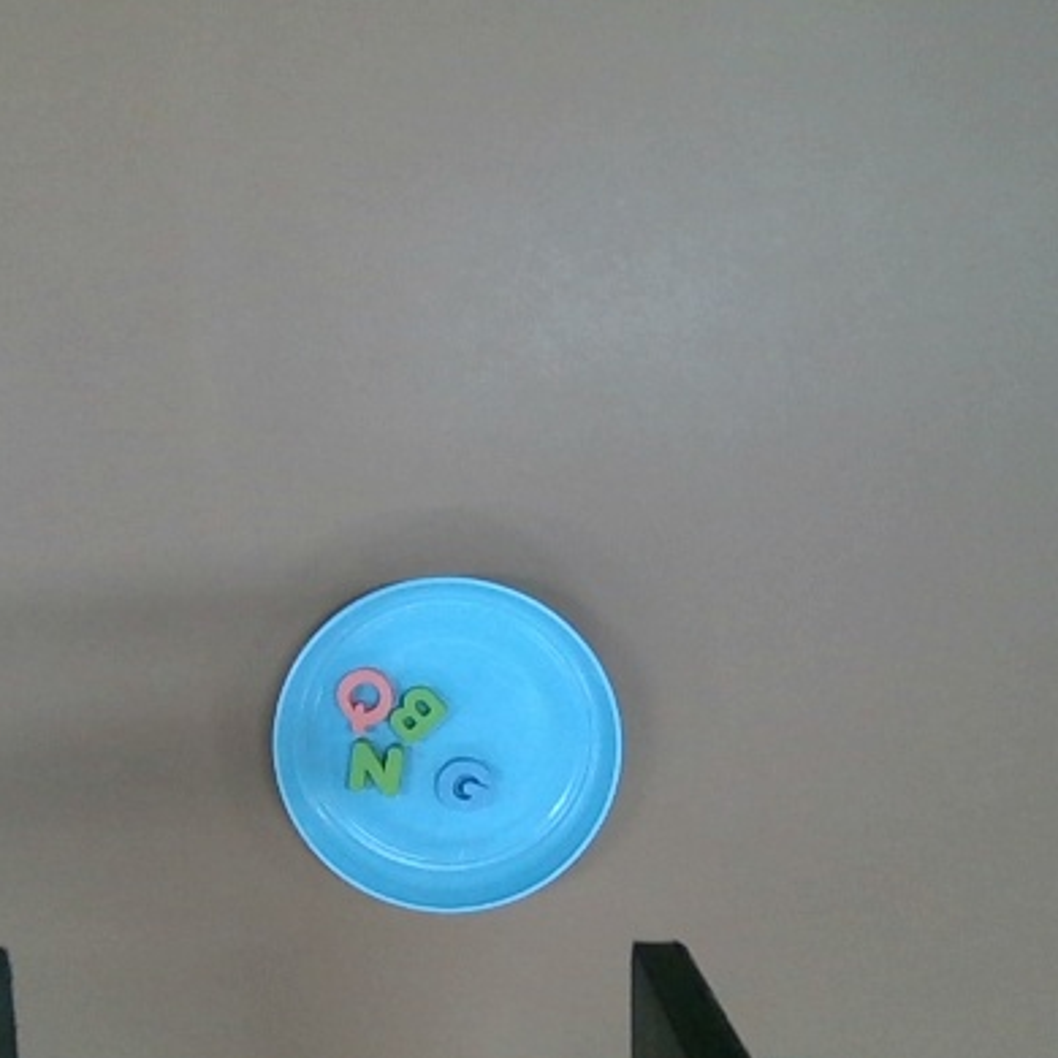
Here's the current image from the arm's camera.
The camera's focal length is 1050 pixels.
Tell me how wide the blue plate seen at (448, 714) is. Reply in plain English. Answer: Looks like 19.8 cm.
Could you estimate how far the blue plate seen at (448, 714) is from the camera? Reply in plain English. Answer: That's 61.3 cm.
